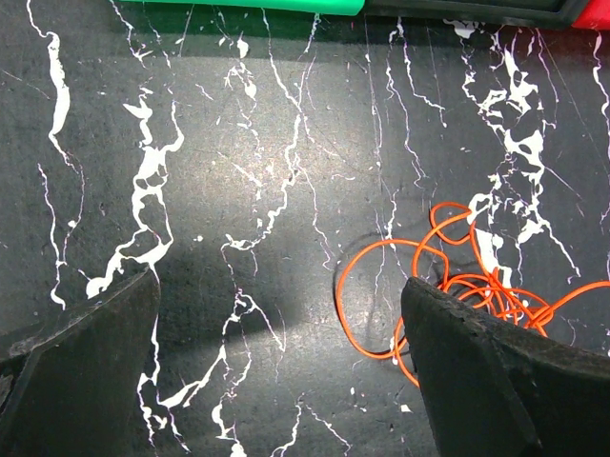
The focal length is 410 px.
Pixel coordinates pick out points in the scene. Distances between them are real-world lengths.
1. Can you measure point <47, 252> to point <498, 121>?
Close to 25.9 cm.
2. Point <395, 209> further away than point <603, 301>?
nope
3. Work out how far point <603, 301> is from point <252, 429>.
Around 23.6 cm, point to point.
